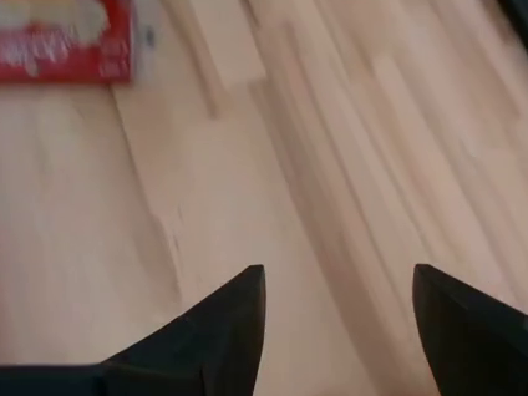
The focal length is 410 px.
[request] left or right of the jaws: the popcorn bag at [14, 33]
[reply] Left.
